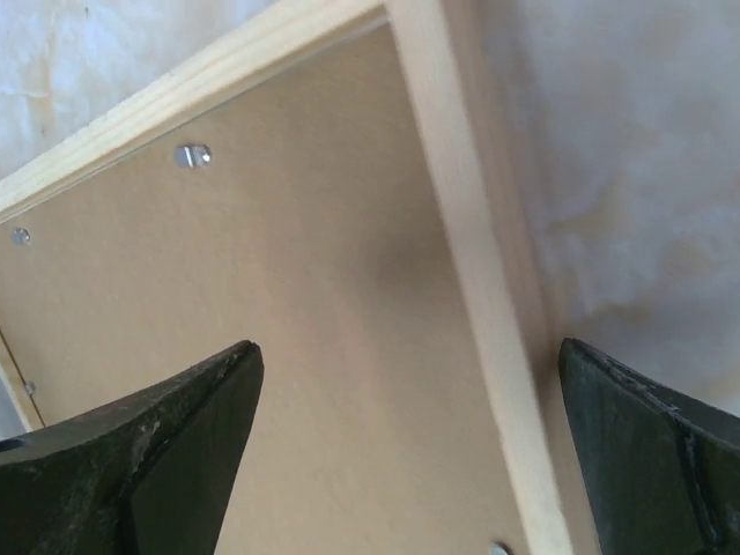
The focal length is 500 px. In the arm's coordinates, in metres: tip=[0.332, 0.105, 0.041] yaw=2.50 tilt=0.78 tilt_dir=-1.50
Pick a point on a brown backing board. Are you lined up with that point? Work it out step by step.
Brown backing board: at (274, 248)
Where the gripper would land, going straight down: (443, 328)
Offset right in the picture ≈ -0.076 m
Offset up in the picture ≈ 0.017 m
Picture right, in the arm's axes = (cos(yaw), sin(yaw)) = (cos(2.50), sin(2.50)) = (-0.801, 0.598)
Picture up, in the arm's axes = (-sin(yaw), cos(yaw)) = (-0.598, -0.801)
Move = offset right · picture right + offset up · picture up = -0.076 · (-0.801, 0.598) + 0.017 · (-0.598, -0.801) = (0.051, -0.059) m
New position = tip + move = (0.332, 0.105) + (0.051, -0.059) = (0.383, 0.046) m
Distance to move = √(0.051² + (-0.059)²) = 0.078 m
Lined up (within 0.02 m)? 0.078 ≥ 0.02, so no
